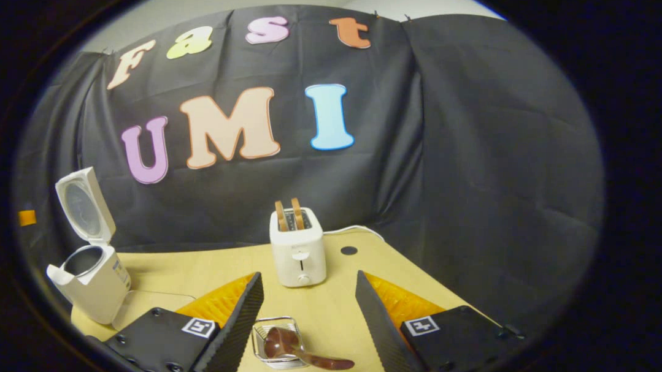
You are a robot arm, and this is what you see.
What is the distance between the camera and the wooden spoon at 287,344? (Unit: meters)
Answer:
0.174 m
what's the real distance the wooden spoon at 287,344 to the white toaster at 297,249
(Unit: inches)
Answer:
8.8 in
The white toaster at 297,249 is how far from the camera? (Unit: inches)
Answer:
14.8 in
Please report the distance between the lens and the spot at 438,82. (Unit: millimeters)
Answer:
704 mm
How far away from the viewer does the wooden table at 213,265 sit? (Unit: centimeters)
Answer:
47.5 cm
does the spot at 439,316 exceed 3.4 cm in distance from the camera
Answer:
yes
